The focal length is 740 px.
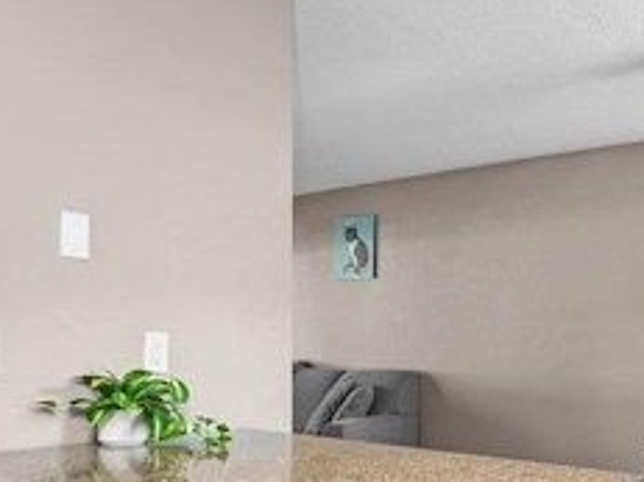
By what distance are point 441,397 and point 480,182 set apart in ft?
5.07

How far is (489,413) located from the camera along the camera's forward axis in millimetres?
4876

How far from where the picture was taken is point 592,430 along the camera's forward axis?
14.3ft

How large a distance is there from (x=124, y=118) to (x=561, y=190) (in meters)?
3.31

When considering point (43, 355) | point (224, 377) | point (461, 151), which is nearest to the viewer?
point (43, 355)

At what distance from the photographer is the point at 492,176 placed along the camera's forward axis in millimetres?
5104

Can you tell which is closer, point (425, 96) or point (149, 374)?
point (149, 374)

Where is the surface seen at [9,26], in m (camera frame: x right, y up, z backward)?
(-0.72, 0.49, -1.98)

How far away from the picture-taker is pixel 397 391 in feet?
16.7

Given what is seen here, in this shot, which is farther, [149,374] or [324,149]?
[324,149]

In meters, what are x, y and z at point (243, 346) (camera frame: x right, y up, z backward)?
(-0.22, -0.34, -2.34)

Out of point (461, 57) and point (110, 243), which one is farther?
point (461, 57)

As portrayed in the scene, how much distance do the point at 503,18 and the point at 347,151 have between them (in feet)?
7.14

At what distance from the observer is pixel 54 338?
77.5 inches

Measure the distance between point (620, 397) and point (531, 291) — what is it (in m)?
0.92

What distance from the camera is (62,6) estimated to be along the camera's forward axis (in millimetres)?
2076

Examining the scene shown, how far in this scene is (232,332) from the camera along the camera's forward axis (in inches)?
91.5

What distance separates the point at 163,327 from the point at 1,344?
0.43 m

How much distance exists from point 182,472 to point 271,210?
42.5 inches

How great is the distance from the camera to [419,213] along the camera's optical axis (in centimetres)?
551

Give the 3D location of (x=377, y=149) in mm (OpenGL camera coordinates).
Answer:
(398, 560, -4856)

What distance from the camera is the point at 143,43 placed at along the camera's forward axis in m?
2.23

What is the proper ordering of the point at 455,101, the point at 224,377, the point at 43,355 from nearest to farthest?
the point at 43,355
the point at 224,377
the point at 455,101
